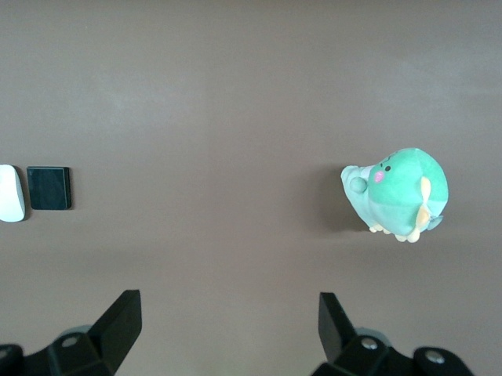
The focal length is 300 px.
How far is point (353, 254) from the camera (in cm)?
60.5
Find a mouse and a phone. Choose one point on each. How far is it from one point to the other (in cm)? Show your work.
Mouse: at (9, 194), depth ≈ 57.2 cm
Phone: at (49, 188), depth ≈ 58.1 cm
Gap across the image ≈ 7.1 cm
Depth gap = 58.1 − 57.2 = 0.9 cm
Straight-line distance = √(gap across the image² + depth gap²) = √(7.1² + 0.9²) = 7.2 cm
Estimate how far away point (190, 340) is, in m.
0.643
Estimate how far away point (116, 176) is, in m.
0.591
